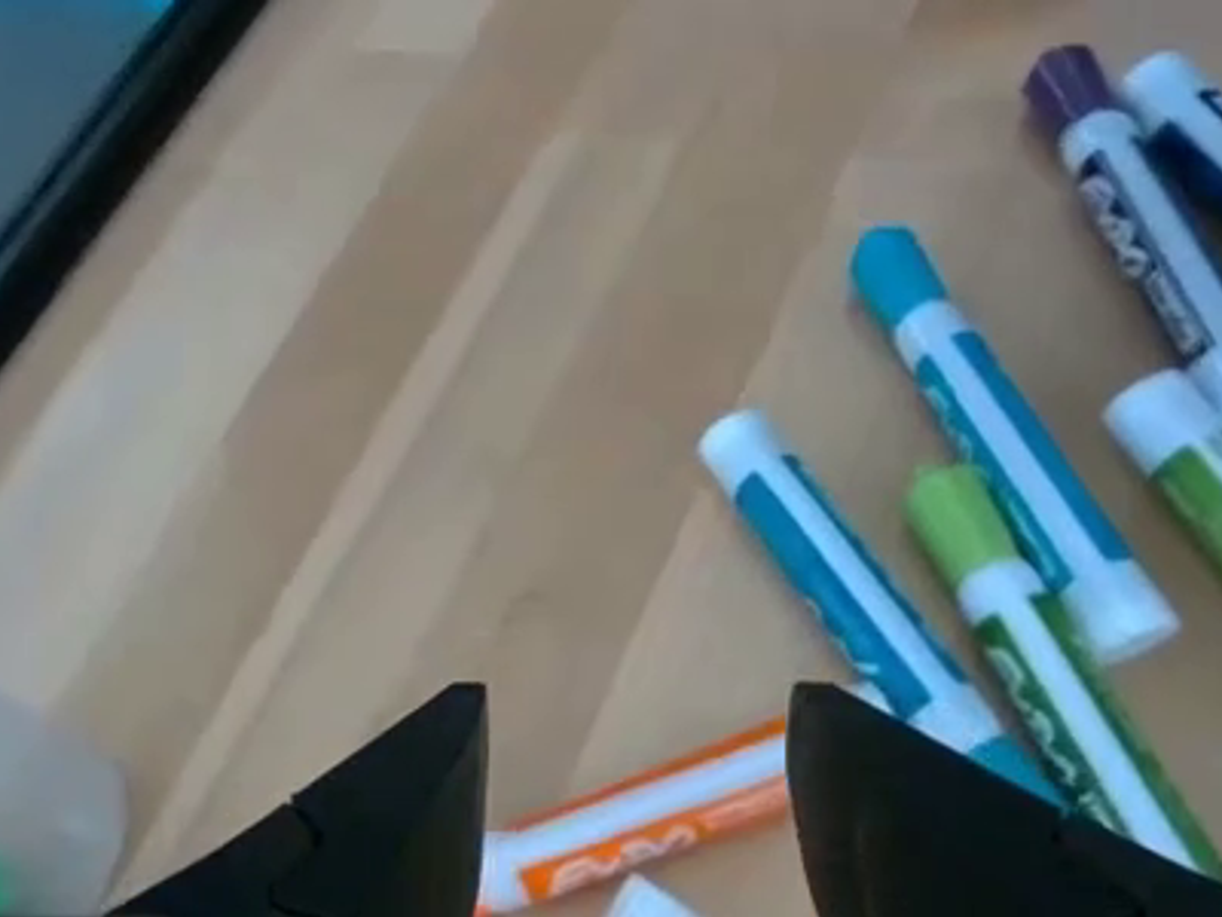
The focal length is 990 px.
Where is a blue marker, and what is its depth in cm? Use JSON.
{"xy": [872, 625], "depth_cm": 20.7}
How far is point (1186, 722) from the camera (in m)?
0.200
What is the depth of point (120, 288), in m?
0.338
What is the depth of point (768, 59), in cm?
31.2
